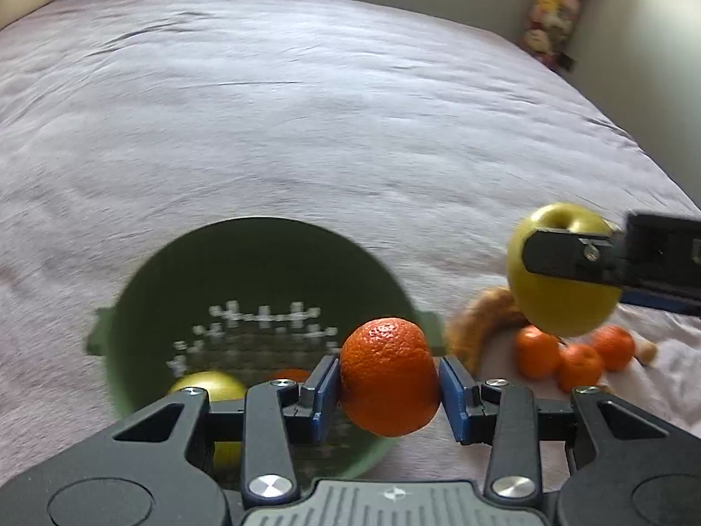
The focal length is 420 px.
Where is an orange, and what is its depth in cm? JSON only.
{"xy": [389, 396], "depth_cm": 13.2}
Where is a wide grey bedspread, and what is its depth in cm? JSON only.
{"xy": [108, 125], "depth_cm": 46.7}
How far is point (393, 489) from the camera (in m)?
0.063
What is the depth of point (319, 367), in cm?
13.1
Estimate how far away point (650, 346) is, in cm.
40.1
